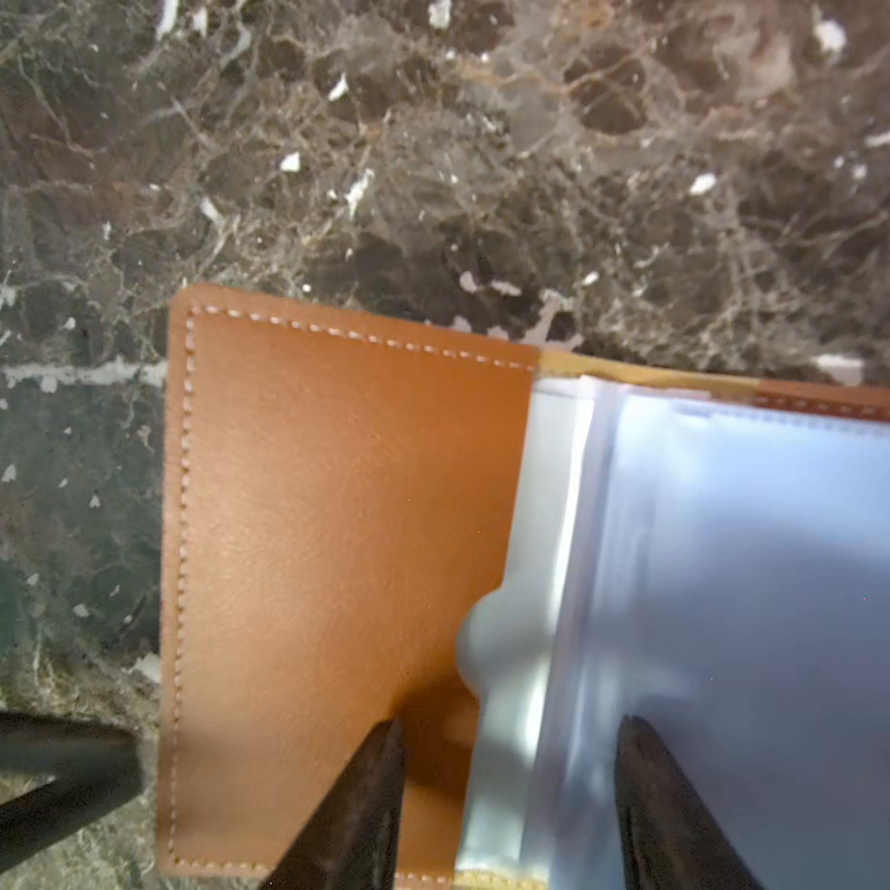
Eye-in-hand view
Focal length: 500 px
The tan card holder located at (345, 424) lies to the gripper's left.
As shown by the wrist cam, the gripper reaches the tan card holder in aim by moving up.
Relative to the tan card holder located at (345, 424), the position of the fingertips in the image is lower.
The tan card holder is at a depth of 8.5 cm.
